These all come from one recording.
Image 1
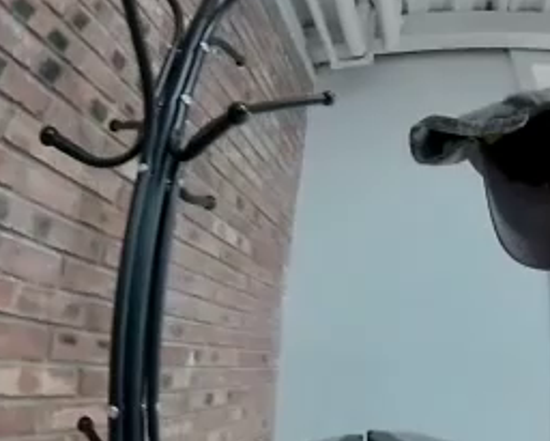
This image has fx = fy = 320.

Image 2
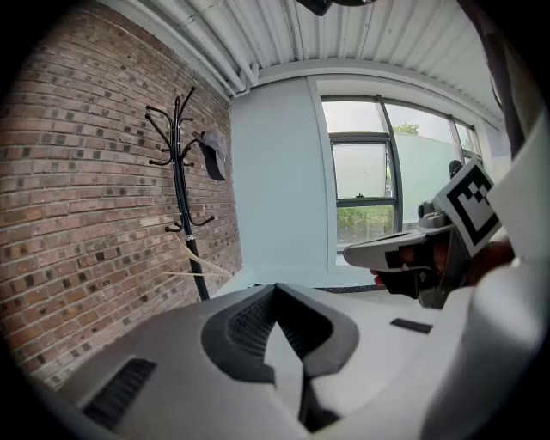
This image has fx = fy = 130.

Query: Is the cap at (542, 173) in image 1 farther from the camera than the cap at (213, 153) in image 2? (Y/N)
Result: N
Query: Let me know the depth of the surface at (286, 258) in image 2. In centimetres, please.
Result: 149.7 centimeters
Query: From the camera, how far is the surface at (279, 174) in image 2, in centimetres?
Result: 139.8 centimeters
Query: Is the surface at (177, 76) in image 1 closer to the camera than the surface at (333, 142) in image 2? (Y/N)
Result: Y
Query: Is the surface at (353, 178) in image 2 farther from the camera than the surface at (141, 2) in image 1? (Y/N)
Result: Y
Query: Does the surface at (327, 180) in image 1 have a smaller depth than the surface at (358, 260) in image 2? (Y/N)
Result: N
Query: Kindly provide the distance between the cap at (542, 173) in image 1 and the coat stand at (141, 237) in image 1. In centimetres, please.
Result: 41.7 centimeters
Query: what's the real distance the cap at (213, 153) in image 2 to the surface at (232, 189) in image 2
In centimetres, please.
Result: 98.5 centimeters
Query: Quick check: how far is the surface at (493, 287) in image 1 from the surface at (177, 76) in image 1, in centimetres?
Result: 116.7 centimeters
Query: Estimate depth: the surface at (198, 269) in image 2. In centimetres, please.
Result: 60.3 centimeters
